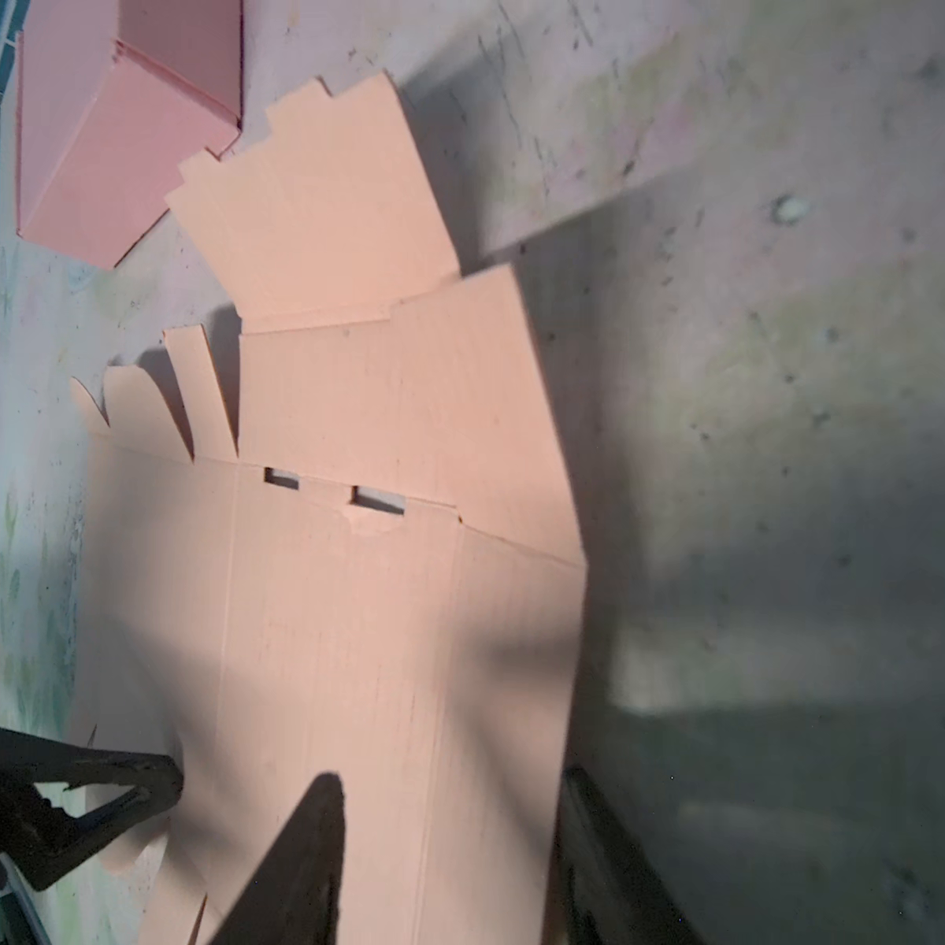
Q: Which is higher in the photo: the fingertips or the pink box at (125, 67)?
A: The pink box at (125, 67)
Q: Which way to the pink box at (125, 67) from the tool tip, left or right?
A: Left
